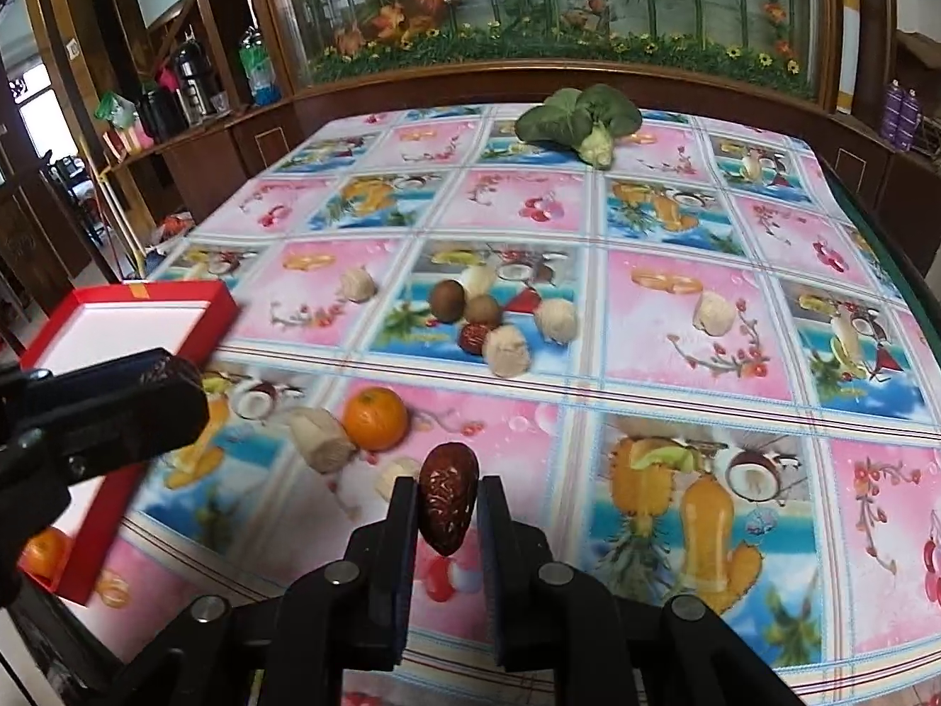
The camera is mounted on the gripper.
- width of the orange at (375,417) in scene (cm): 3.2
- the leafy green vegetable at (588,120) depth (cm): 38.4
